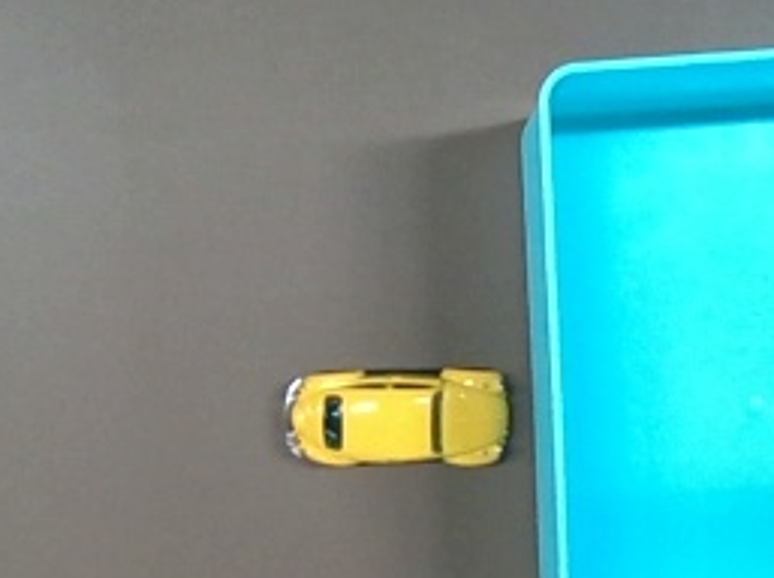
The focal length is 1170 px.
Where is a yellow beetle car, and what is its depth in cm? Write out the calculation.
Pixel: (353, 416)
Edge pixels: (287, 416), (507, 416)
Size in the image = 507 - 287 = 220 px
Physical size: about 10.7 cm
Distance = focal length * physical size / size in the image = 1170 * 10.7 / 220 = 56.9 cm
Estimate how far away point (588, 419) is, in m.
0.590
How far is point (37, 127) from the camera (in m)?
0.571
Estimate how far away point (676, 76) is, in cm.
49.0
